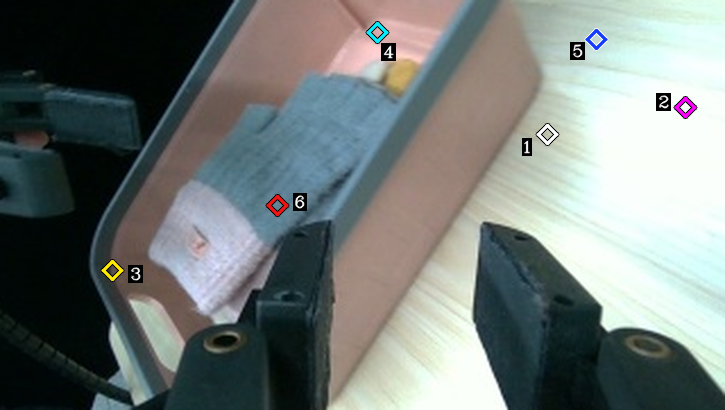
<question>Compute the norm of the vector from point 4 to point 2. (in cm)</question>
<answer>21.9 centimeters</answer>
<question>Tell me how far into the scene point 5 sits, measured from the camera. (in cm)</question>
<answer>26.4 centimeters</answer>
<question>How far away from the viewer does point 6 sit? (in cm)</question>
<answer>25.5 centimeters</answer>
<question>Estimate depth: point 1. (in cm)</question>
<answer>26.0 centimeters</answer>
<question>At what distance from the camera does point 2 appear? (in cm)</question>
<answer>22.4 centimeters</answer>
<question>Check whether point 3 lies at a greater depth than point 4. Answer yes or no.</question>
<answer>no</answer>
